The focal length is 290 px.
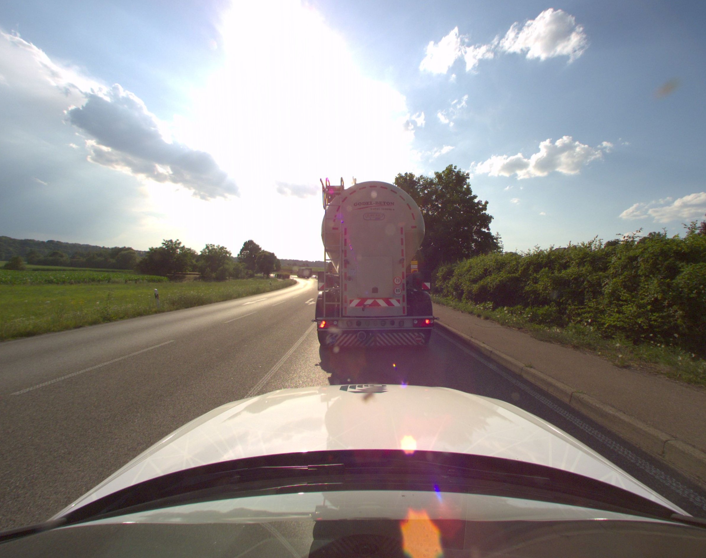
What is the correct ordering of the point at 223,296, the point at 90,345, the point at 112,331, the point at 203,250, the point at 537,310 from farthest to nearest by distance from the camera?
1. the point at 203,250
2. the point at 223,296
3. the point at 112,331
4. the point at 537,310
5. the point at 90,345

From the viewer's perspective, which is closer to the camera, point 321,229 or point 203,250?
point 321,229

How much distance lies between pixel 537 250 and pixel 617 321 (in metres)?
5.39

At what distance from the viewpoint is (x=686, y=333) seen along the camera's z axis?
4.64m

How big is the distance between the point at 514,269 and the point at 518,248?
2.18 m

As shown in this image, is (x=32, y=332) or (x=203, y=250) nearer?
(x=32, y=332)

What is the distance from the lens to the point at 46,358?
18.5ft

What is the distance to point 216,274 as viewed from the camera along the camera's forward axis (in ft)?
250

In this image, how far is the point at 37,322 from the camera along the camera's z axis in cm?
822

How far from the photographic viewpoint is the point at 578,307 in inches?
272

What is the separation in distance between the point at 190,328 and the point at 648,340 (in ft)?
36.7

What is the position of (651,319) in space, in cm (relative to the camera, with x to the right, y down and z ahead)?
(549, 73, 515)

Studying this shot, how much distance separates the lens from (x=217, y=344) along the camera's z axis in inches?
264

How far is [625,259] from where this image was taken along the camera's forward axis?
20.3ft

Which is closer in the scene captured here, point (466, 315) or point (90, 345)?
point (90, 345)

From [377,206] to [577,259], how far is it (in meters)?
6.06

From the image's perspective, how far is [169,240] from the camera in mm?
72581

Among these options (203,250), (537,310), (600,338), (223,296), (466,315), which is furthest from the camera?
(203,250)

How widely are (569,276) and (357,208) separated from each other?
230 inches

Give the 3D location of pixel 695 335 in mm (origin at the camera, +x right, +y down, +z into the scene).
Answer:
(5599, 913, 4552)

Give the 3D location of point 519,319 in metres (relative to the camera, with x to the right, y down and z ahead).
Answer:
(4.82, 1.15, 8.18)

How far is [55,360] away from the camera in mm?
5459

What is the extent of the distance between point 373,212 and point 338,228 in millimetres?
856
